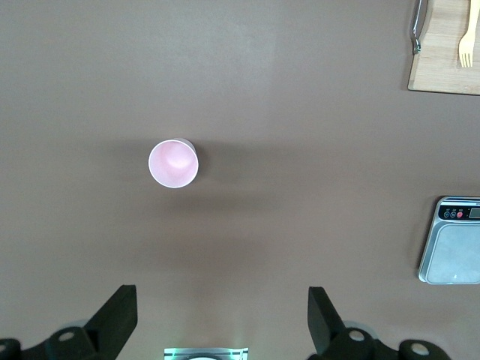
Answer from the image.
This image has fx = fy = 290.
**Which horizontal and vertical shift centers the end effector on the pink cup in metres?**
left 0.115 and up 0.071

**How far forward is the pink cup, measured from the fingertips along where the gripper points in metres? Number only.**
0.365

